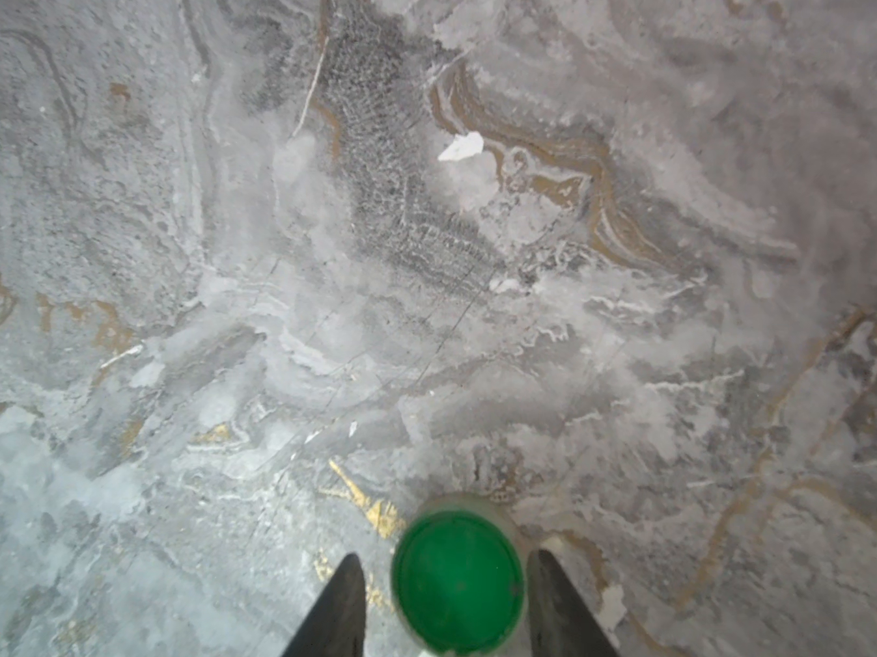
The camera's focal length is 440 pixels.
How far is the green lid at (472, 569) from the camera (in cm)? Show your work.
True size ~ 2.6 cm
Opposite edges: (408, 625), (508, 539)
Size in the image = sqrt((508 - 408)**2 + (625 - 539)**2) = 132 px
Distance = focal length * true size / size in the image = 440 * 2.6 / 132 = 8.7 cm
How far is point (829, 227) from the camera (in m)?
0.11
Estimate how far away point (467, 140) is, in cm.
12.3
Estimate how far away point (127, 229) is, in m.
0.14
